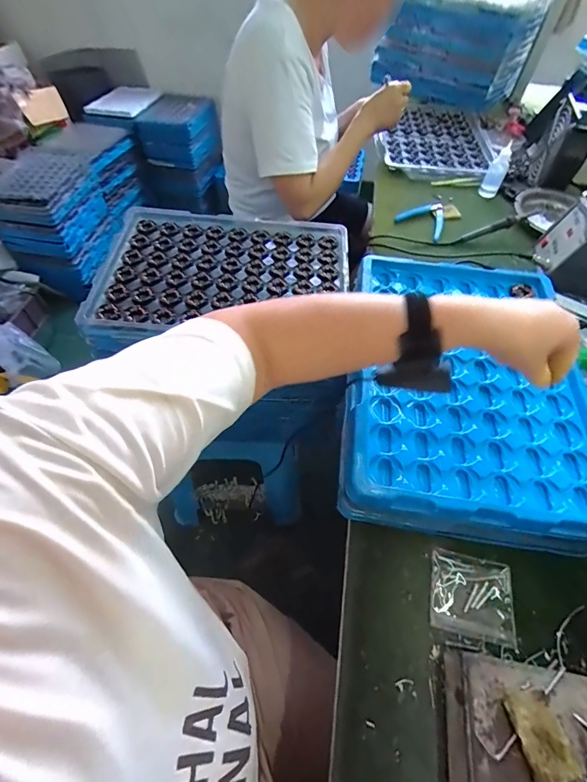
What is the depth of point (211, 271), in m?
0.562
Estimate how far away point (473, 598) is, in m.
0.363
